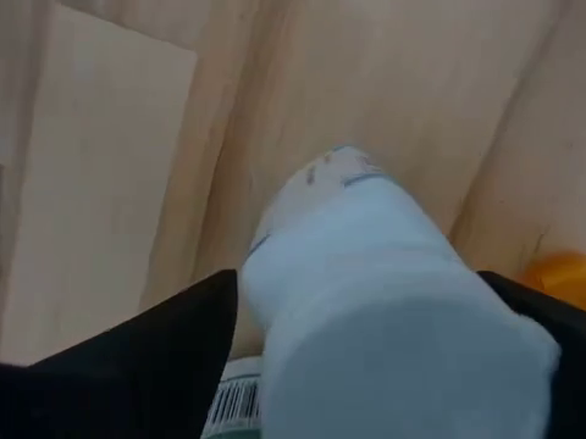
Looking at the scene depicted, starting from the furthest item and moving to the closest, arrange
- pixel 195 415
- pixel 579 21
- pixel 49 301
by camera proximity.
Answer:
pixel 49 301
pixel 579 21
pixel 195 415

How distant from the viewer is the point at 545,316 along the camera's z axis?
0.241ft

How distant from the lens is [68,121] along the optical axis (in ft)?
0.411

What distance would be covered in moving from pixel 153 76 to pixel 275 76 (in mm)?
36

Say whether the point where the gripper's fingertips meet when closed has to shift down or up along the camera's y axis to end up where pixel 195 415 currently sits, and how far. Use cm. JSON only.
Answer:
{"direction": "down", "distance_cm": 1.9}

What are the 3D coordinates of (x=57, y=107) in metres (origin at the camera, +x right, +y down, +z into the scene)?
(-0.070, -0.033, 0.124)

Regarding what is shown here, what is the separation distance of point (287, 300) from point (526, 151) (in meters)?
0.102

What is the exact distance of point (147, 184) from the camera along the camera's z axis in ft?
0.427

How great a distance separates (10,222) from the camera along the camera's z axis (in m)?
0.135

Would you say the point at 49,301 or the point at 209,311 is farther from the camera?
the point at 49,301

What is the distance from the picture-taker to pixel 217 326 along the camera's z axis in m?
0.090

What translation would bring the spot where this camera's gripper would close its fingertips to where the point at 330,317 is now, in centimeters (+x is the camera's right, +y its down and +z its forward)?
(-1.5, -0.7, -5.5)

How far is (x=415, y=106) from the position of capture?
0.394ft

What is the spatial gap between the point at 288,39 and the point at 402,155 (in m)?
0.049

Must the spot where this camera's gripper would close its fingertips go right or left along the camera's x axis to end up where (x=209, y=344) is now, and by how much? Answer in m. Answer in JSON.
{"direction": "left", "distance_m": 0.037}

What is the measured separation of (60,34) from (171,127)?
0.039m

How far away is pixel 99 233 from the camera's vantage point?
0.135 meters

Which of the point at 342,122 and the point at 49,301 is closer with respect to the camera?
the point at 342,122

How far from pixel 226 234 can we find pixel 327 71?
0.061 m

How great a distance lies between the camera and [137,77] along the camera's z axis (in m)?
0.121

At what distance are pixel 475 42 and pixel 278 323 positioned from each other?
10.4cm

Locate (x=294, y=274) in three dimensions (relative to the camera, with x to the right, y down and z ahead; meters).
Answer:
(0.000, 0.010, 0.069)

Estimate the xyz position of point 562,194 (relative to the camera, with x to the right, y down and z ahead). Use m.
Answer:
(0.091, -0.009, 0.126)

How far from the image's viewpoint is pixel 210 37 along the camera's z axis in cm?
11.7

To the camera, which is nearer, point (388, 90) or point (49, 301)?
point (388, 90)

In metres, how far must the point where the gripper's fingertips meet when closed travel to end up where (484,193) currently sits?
0.056

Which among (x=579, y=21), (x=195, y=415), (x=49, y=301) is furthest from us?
(x=49, y=301)
